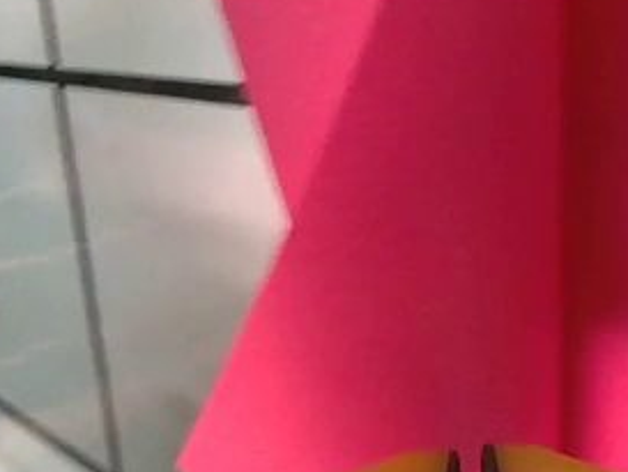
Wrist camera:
Input: Which is closer to where the photo was taken from, the surface at column 47, row 148 or the surface at column 343, row 44?
Output: The surface at column 343, row 44 is closest.
Input: Distance, the surface at column 113, row 155 to the surface at column 619, row 275 in cm?
Output: Estimated: 12.1 cm.
Input: Quick check: how far is the surface at column 127, row 187 from the surface at column 12, row 19 in cm?
Output: That's roughly 5.5 cm.
Input: Taking depth into account, what's the distance between the surface at column 196, row 321 and the surface at column 343, row 44 in cm?
Output: 7.5 cm or so.
Input: Distance to the surface at column 12, row 19 exceeds distance to the surface at column 196, row 321 by how much in cm?
Output: Around 3.0 cm, I think.
Input: distance from camera to the surface at column 619, row 275 in cm?
Output: Approximately 10.4 cm.
Input: Given 11 cm, is the surface at column 127, row 187 nearer the camera than that?
Output: No
Input: Give the depth of the surface at column 113, row 155 relative to the camera. Report lengths in cm.
Output: The surface at column 113, row 155 sits about 19.5 cm away.
